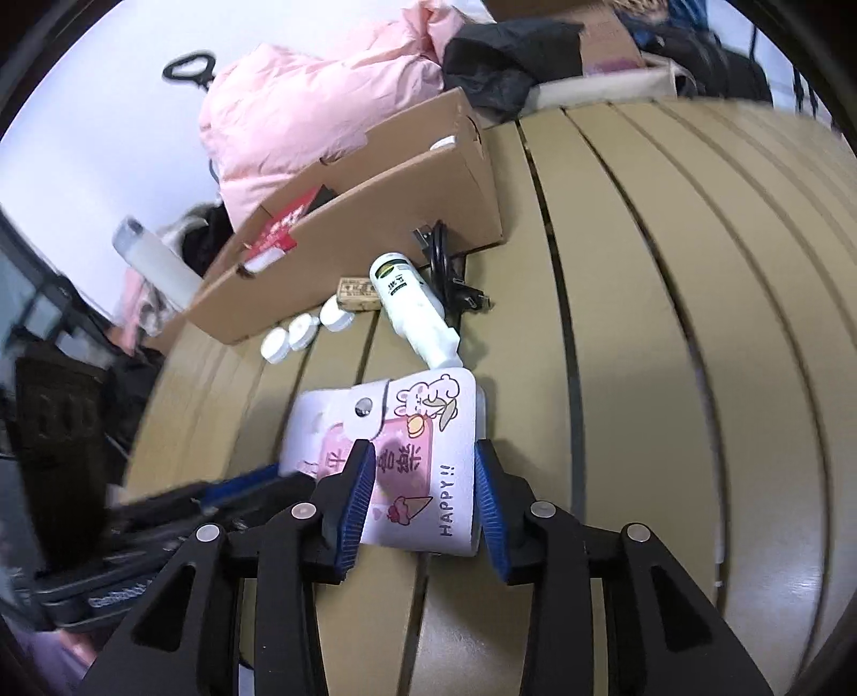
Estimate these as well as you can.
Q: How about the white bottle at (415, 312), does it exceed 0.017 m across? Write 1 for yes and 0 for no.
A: 1
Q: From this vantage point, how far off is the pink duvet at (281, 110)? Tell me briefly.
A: Looks like 0.309 m.
